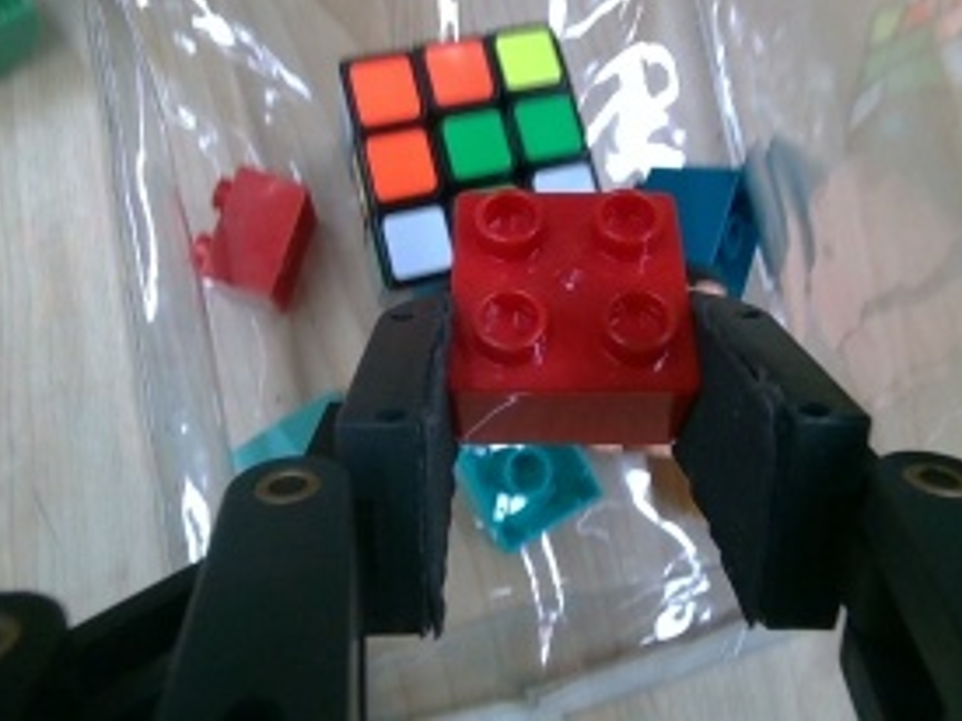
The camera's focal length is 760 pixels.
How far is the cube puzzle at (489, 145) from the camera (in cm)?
18.3
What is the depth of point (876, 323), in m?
0.255
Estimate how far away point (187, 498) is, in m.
0.211
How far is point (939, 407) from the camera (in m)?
0.254
